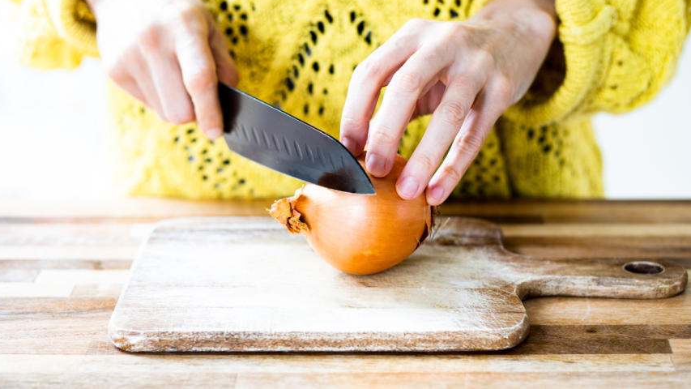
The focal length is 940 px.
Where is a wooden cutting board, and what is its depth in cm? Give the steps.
Location: (344, 305)
Edges: (121, 297), (684, 285)
Apparent span = sqrt((684 - 121)^2 + (297 - 285)^2) = 563 px
True span: about 34.6 cm
Depth = focal length * true span / apparent span = 940 * 34.6 / 563 = 57.8 cm
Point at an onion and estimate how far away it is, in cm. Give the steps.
Location: (357, 223)
Edges: (270, 213), (430, 228)
Apparent span = sqrt((430 - 270)^2 + (228 - 213)^2) = 161 px
True span: about 9.7 cm
Depth = focal length * true span / apparent span = 940 * 9.7 / 161 = 56.6 cm
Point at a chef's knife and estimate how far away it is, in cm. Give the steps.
Location: (287, 144)
Edges: (221, 107), (373, 191)
Apparent span = sqrt((373 - 221)^2 + (191 - 107)^2) = 174 px
True span: about 10.7 cm
Depth = focal length * true span / apparent span = 940 * 10.7 / 174 = 57.8 cm
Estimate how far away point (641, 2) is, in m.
0.674
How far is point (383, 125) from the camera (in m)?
0.534
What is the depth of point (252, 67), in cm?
69.3
